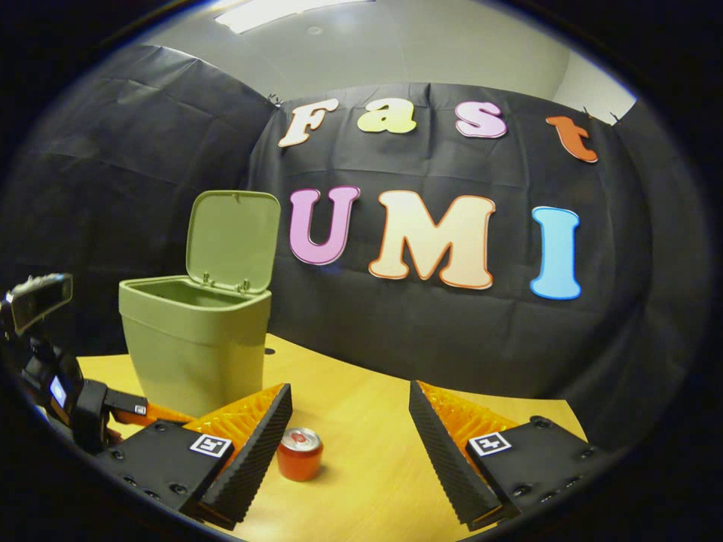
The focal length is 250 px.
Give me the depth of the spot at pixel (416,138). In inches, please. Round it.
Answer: 28 inches
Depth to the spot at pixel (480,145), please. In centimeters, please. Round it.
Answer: 61 centimeters
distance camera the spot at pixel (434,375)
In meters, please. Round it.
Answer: 0.60 meters
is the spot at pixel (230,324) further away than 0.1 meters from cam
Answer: yes
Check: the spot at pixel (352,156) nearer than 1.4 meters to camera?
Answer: yes
